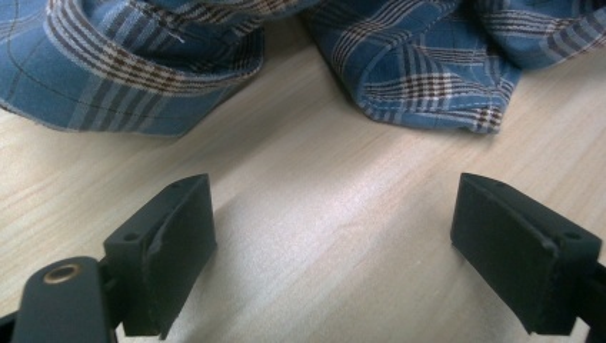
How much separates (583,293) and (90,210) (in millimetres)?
140

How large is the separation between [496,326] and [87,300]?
0.108 m

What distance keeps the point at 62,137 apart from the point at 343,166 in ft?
0.373

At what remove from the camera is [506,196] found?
7.7cm

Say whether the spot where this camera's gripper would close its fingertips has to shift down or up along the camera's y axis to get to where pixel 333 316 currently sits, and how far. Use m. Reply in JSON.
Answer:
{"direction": "down", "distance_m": 0.037}

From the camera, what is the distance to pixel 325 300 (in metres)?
0.097

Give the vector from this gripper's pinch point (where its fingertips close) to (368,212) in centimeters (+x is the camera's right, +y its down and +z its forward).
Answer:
(1.4, 0.7, -0.2)

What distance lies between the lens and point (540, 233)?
0.063 meters

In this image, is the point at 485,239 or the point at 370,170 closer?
the point at 485,239

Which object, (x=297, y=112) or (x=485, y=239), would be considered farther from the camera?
(x=297, y=112)

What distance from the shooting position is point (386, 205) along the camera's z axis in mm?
113

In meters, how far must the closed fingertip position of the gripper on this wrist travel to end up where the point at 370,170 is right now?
0.019

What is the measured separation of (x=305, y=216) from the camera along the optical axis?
0.362ft

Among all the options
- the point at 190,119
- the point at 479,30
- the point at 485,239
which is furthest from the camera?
the point at 479,30

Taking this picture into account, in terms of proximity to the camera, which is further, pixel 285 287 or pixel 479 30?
pixel 479 30

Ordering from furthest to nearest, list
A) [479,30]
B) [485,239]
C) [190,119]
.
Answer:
[479,30]
[190,119]
[485,239]

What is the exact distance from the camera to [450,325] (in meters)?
0.094

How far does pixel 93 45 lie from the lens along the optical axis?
7.1 centimetres

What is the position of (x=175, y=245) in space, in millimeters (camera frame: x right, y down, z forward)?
(-28, 16, 69)

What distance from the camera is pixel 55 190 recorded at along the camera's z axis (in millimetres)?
113

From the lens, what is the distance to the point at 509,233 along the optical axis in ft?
0.231

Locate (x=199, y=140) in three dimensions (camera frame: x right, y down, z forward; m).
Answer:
(-0.042, -0.012, 0.125)

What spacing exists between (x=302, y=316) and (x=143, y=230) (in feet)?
0.184

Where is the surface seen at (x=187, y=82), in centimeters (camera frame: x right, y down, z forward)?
(-3.2, -2.5, 8.6)

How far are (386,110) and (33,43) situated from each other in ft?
0.364

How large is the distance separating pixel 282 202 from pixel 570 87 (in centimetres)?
14.3

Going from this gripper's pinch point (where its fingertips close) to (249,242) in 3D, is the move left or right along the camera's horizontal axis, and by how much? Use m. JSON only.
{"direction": "left", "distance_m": 0.028}
